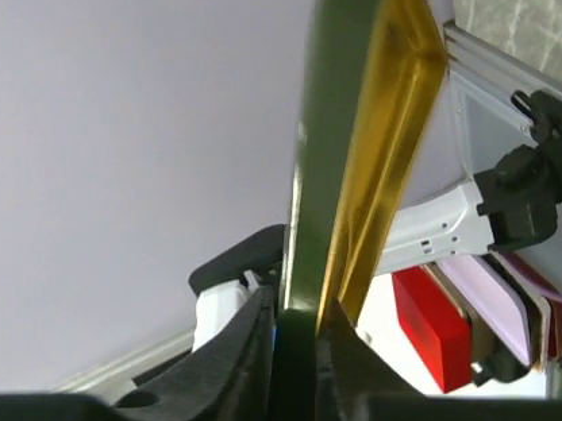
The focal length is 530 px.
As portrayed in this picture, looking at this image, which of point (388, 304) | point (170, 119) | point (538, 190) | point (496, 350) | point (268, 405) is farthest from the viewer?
point (388, 304)

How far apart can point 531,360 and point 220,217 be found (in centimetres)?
55.5

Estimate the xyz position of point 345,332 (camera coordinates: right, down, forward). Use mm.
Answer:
(13, 24, 104)

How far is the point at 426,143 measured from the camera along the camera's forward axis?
858mm

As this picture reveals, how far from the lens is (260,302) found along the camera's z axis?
12.6cm

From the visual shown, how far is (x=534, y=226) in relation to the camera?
0.503 m

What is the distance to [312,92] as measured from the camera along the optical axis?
0.108 meters

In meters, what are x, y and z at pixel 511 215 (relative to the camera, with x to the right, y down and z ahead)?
(0.226, 0.005, 0.507)

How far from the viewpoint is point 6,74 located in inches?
23.60

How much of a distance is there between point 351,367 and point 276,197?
720mm

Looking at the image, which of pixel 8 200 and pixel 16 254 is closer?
pixel 8 200

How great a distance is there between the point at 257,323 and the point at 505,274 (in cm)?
80.0

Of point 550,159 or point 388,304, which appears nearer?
point 550,159

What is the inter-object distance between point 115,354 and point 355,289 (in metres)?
0.781

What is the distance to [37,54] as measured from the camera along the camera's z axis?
1.963ft

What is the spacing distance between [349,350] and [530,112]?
0.602 metres

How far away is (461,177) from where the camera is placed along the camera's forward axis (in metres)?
0.923

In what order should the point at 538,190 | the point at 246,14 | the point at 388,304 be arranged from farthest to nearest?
1. the point at 388,304
2. the point at 246,14
3. the point at 538,190

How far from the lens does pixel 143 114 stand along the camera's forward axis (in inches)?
26.46

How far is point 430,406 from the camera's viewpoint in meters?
0.032

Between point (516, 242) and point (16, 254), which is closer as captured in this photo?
point (516, 242)

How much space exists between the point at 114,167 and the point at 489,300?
25.55 inches

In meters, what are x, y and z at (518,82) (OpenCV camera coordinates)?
(0.289, -0.155, 0.632)
